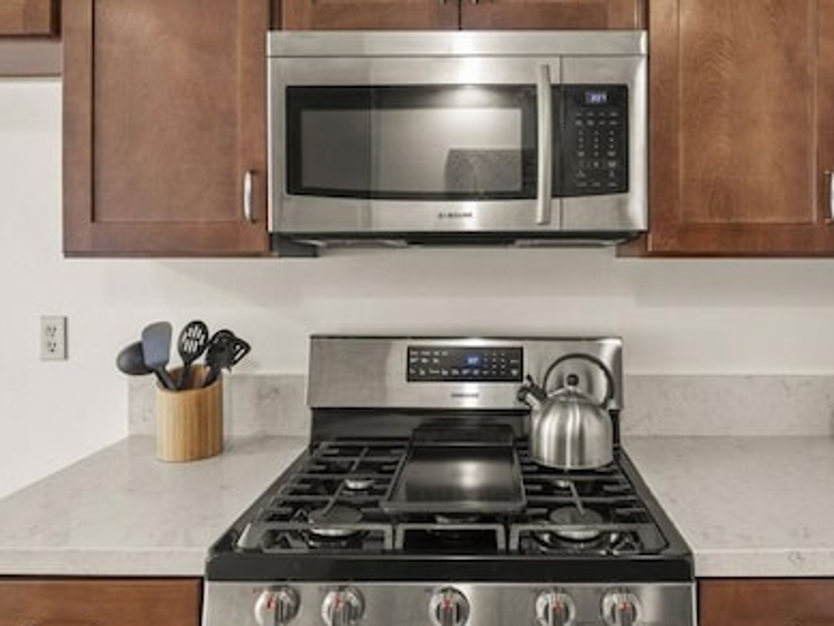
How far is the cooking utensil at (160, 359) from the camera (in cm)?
171.3
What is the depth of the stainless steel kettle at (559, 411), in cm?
151.5
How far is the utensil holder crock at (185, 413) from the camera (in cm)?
164.9
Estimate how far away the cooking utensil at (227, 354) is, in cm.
173.3
